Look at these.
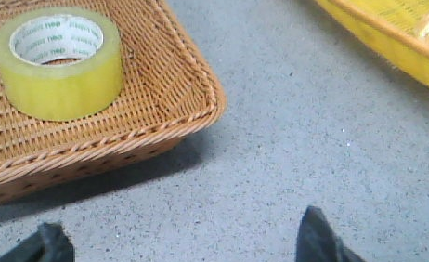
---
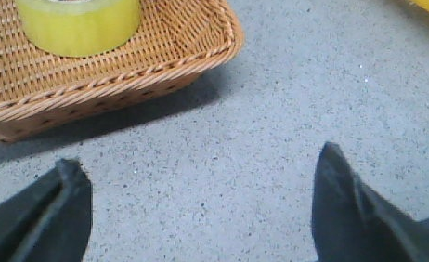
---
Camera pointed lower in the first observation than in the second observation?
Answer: no
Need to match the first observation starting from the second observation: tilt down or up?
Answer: up
